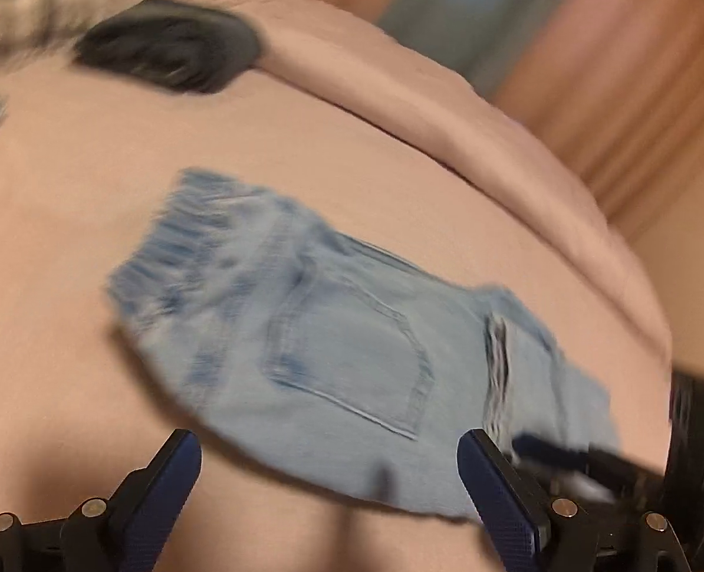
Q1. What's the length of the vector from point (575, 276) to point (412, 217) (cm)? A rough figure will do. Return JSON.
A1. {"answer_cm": 41}

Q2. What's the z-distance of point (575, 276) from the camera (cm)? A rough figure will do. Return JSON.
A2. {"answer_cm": 57}

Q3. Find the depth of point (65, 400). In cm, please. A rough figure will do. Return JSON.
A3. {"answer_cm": 10}

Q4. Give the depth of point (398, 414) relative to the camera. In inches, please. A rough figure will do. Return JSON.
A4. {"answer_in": 6}

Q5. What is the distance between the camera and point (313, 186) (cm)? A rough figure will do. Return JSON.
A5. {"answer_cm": 30}

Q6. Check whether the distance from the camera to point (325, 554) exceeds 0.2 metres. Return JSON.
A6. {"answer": false}

